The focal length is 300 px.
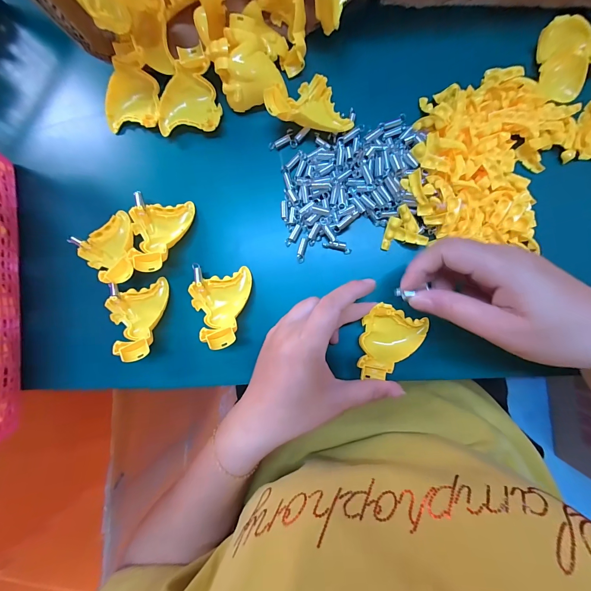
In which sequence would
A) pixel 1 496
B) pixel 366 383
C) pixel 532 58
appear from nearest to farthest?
1. pixel 366 383
2. pixel 532 58
3. pixel 1 496

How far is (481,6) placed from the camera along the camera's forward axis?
26.9 centimetres

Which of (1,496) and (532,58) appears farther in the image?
(1,496)

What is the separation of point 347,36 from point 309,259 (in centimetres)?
21.6

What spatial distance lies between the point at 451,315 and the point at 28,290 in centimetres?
39.7

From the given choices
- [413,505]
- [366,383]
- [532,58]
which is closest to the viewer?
[413,505]

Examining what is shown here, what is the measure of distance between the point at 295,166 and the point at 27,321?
31.1cm

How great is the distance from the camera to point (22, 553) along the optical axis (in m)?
0.631

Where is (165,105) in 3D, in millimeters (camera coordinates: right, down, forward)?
(-122, -179, 279)

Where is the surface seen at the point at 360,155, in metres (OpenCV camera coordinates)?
(0.057, -0.124, 0.262)

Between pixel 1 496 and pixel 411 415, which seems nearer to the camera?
pixel 411 415

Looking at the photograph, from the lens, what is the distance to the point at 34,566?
2.126ft

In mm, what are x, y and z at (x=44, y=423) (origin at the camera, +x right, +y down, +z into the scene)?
(-584, 297, 688)

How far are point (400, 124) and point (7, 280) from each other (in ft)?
1.297

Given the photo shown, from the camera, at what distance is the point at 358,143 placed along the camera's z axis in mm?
276

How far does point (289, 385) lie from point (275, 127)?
0.786ft

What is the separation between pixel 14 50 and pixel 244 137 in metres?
0.295

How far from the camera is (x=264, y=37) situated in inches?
10.25

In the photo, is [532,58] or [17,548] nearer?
[532,58]

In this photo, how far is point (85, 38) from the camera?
0.250 metres

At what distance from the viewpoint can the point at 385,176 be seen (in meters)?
0.263

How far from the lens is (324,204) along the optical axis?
27.2 cm

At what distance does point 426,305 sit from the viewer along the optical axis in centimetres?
21.9
